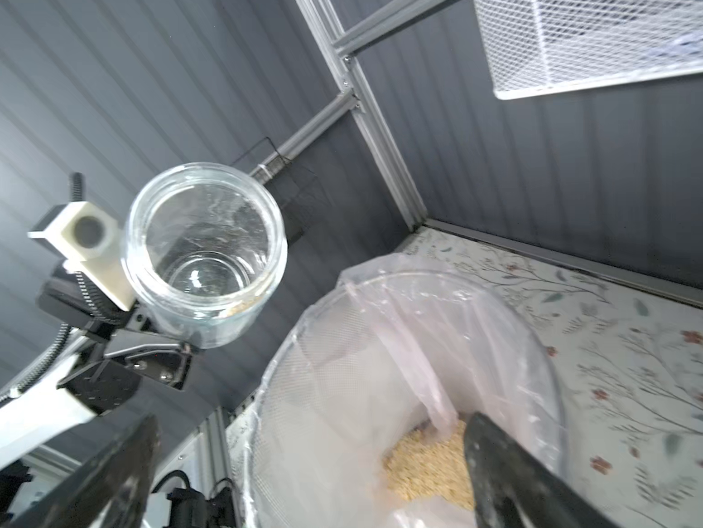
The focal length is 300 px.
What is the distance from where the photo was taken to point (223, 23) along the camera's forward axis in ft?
1.811

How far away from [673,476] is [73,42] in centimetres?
97.7

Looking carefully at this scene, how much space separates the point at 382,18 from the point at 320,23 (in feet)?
0.569

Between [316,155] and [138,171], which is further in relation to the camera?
[316,155]

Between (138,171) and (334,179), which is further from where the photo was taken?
(334,179)

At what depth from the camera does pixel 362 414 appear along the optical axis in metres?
0.412

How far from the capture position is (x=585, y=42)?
27.8 cm

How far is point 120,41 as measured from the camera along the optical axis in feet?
1.577

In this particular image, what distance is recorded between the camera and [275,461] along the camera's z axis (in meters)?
0.301

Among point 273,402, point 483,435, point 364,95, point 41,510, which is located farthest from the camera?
point 364,95

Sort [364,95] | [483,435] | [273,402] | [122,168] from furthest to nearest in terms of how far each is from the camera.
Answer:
[364,95]
[122,168]
[273,402]
[483,435]

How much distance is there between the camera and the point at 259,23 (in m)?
0.583

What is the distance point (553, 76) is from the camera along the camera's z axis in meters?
0.301

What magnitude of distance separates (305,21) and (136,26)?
32.5 cm

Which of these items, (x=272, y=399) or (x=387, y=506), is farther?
(x=387, y=506)

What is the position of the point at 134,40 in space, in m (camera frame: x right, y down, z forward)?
(-0.387, -0.372, 0.489)

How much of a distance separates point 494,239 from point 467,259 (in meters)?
0.072

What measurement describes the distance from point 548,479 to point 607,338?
1.705ft

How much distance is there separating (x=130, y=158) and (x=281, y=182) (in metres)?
0.302

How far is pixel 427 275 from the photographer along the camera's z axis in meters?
0.316

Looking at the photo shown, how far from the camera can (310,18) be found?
0.620 metres

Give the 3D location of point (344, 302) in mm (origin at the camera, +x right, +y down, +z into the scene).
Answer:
(-12, 43, 367)

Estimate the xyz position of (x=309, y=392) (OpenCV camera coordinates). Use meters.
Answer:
(-0.054, 0.143, 0.366)
